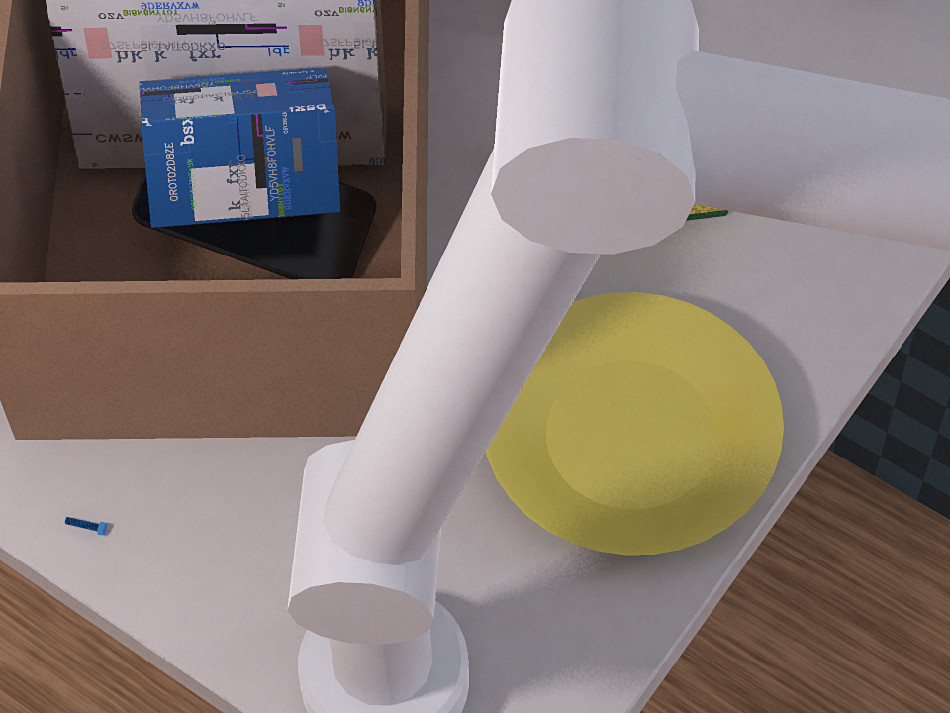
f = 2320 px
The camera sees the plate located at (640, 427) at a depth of 1.46 m.
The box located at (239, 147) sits 1.43 m from the camera.
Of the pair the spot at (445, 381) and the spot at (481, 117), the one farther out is the spot at (481, 117).
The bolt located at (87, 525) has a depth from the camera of 1.43 m.
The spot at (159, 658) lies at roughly 1.40 m from the camera.
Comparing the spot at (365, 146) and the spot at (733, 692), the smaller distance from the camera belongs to the spot at (365, 146).
